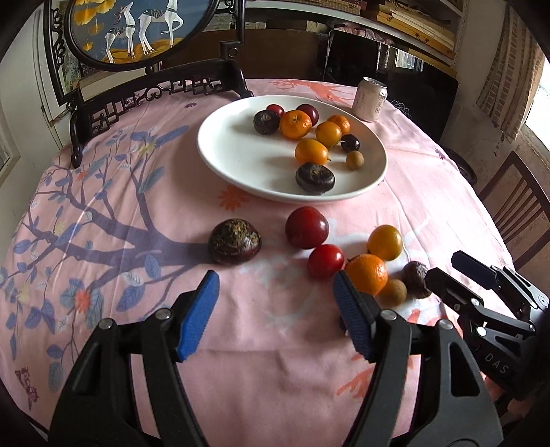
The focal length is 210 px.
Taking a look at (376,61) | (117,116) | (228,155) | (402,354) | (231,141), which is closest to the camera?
(402,354)

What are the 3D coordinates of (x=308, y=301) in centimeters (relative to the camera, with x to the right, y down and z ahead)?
(2.7, 6.9, 16.4)

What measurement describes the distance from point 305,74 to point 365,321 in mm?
1170

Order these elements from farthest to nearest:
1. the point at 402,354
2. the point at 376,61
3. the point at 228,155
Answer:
1. the point at 376,61
2. the point at 228,155
3. the point at 402,354

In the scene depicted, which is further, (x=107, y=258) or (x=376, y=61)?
(x=376, y=61)

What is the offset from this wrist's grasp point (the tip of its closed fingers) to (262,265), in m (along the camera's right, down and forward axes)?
(-0.011, 0.006, 0.050)

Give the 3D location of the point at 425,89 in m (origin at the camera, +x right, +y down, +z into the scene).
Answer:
(1.217, -1.037, 1.145)

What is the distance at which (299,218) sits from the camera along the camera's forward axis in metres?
0.177

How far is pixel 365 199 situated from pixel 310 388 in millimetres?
209

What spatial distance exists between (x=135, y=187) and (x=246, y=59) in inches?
38.78

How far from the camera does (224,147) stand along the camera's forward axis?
0.267m

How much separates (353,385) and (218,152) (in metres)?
0.285

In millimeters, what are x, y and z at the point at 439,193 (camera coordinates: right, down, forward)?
(268, -41, 266)

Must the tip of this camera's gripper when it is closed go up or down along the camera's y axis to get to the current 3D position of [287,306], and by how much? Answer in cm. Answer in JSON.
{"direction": "down", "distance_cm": 3.7}

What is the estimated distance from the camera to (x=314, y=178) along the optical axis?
21.2cm

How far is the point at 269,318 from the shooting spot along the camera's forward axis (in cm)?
15.4

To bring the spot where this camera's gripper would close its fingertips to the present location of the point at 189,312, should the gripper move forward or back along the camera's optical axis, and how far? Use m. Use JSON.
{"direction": "back", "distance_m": 0.053}

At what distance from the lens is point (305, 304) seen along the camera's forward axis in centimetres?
16.3

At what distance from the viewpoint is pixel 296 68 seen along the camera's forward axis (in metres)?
0.895

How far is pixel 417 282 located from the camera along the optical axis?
15.1 centimetres

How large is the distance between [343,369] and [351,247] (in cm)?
11.6

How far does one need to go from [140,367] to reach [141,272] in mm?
88

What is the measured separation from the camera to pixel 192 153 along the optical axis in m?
0.257

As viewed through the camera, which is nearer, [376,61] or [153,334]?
[153,334]

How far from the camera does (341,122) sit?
29.0 centimetres

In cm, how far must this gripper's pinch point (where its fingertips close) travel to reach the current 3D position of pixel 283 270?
5.1

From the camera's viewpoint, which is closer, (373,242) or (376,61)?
(373,242)
